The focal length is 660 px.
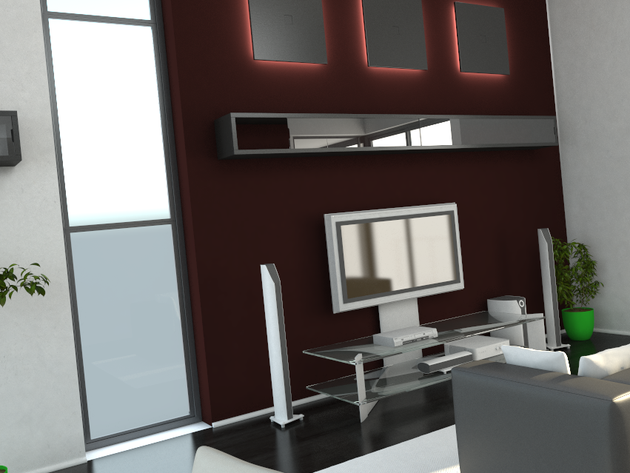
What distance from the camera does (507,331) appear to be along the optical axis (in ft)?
20.2

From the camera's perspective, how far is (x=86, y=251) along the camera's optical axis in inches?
185

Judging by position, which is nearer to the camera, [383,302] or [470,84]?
[383,302]

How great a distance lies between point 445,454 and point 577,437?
1363mm

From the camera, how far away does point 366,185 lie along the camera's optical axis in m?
5.71

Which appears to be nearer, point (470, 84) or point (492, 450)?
point (492, 450)

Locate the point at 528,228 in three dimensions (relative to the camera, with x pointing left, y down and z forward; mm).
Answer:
(-2220, -85, 6770)

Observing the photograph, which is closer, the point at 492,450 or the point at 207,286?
the point at 492,450

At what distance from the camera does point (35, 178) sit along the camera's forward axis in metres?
4.33

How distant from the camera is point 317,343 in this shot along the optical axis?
5.40 m

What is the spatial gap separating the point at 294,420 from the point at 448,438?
46.9 inches

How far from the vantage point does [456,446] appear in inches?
156

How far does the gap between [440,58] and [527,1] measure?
4.87ft

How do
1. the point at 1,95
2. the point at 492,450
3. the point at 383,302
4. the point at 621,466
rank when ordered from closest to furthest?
1. the point at 621,466
2. the point at 492,450
3. the point at 1,95
4. the point at 383,302

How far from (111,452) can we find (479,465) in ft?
8.66

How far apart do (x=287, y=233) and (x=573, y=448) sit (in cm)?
306

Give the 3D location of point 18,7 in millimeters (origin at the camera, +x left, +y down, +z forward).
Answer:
(1924, -1484, 4302)

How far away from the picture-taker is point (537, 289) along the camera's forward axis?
6.82 m

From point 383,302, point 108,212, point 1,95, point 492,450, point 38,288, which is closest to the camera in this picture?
point 492,450

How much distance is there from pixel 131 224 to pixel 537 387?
3.17 metres

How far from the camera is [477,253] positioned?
6.38 metres

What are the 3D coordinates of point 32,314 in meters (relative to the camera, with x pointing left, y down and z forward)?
(1.82, 0.51, 4.30)

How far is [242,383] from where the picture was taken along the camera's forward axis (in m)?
5.05
